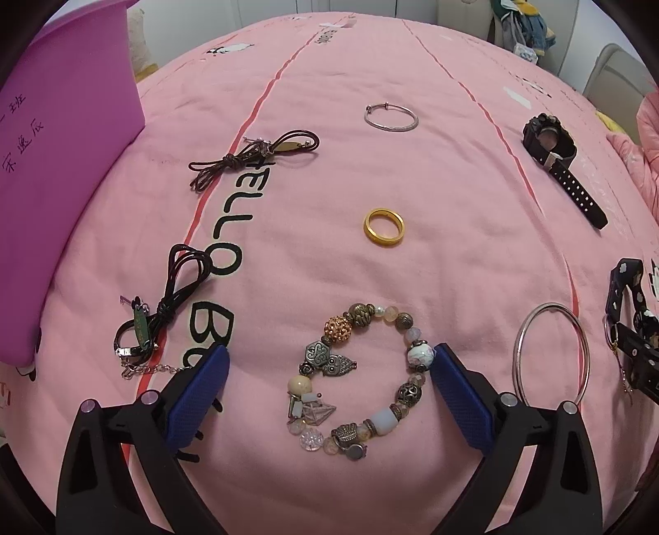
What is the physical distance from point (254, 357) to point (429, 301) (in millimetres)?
82

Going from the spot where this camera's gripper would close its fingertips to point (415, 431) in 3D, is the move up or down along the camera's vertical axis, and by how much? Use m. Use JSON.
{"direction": "down", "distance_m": 0.029}

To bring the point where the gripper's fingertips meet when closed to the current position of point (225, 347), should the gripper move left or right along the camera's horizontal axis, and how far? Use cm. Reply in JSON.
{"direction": "left", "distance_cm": 4.5}

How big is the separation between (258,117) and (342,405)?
0.22 meters

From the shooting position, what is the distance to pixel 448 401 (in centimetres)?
8.5

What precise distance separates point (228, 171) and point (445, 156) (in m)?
0.16

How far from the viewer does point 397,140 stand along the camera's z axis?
0.549ft

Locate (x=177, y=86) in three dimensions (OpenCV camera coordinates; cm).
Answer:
(-22.5, -28.0, 24.2)

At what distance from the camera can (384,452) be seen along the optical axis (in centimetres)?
8.2

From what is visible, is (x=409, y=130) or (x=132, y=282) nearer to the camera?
(x=132, y=282)

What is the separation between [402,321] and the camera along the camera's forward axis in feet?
0.35

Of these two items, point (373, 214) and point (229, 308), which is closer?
point (229, 308)

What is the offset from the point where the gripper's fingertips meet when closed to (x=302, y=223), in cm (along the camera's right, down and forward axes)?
(-1.5, -6.2, 0.1)

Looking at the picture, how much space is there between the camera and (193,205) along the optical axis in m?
0.14

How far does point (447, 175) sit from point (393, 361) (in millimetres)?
128

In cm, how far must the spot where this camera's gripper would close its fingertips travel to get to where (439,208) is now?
9.9

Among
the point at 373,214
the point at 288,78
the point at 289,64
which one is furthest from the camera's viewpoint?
the point at 289,64

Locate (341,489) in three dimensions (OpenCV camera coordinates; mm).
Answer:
(5, 86, 75)

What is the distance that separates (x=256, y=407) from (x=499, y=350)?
0.11 metres

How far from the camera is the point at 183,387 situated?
0.07 metres

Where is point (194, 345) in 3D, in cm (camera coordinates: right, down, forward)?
(-6.2, 3.2, 10.1)

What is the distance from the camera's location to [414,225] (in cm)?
13.1

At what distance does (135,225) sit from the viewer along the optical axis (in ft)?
0.43

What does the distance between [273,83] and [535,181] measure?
283mm

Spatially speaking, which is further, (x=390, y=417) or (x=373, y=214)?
(x=373, y=214)

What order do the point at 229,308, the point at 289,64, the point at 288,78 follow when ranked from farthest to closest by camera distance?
1. the point at 289,64
2. the point at 288,78
3. the point at 229,308

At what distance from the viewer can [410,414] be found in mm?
89
